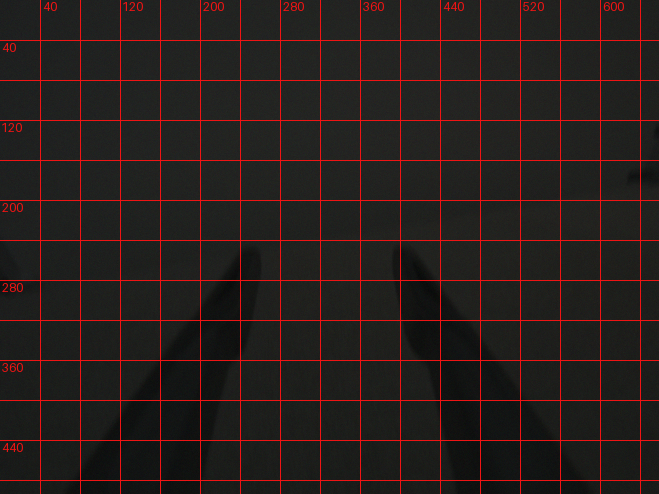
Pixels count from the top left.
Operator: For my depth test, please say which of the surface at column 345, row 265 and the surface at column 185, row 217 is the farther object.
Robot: the surface at column 185, row 217
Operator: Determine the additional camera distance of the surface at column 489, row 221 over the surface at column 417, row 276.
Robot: 29.6 cm
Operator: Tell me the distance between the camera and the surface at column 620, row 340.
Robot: 21.5 cm
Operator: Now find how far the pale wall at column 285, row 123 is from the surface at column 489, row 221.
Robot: 29.9 cm
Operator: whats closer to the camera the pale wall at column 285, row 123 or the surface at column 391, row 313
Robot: the surface at column 391, row 313
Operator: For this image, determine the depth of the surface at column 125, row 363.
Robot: 21.3 cm
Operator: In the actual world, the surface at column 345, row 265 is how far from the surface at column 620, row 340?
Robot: 19.6 cm
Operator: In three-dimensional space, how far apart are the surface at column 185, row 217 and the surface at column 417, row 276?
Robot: 49.8 cm
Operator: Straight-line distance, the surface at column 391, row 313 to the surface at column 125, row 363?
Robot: 18.2 cm
